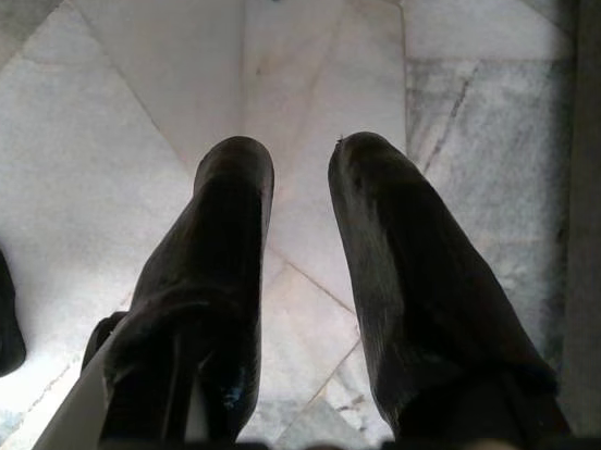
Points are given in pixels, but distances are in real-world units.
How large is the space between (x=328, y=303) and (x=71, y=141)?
432mm

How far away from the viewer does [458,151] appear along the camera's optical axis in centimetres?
67.8

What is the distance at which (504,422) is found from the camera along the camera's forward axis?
0.089 m

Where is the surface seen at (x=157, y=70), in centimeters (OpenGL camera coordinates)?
(-20.2, 21.9, -61.2)

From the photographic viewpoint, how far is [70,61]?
1.956ft

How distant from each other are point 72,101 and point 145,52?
0.121 m

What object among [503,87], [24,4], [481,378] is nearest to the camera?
[481,378]

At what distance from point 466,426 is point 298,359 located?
0.598 m

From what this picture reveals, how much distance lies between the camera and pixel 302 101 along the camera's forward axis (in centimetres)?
64.1

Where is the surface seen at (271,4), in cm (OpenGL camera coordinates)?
(-4.2, 32.0, -62.9)

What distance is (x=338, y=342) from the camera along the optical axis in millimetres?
673

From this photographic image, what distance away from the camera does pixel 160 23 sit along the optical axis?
609 millimetres

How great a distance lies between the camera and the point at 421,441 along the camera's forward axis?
7.5 centimetres

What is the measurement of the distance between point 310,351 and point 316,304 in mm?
70

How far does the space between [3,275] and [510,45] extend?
814 mm

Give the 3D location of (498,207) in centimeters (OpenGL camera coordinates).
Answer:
(30.4, 2.8, -69.0)

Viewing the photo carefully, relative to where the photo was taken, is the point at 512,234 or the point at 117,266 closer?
the point at 117,266

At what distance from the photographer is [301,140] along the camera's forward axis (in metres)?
0.643

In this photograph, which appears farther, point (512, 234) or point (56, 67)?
point (512, 234)

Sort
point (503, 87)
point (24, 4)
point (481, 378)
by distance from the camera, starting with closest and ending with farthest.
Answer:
point (481, 378) → point (24, 4) → point (503, 87)

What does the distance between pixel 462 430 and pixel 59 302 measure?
2.096 ft

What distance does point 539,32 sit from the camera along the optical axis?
69.0cm

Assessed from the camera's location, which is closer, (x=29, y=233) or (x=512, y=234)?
(x=29, y=233)
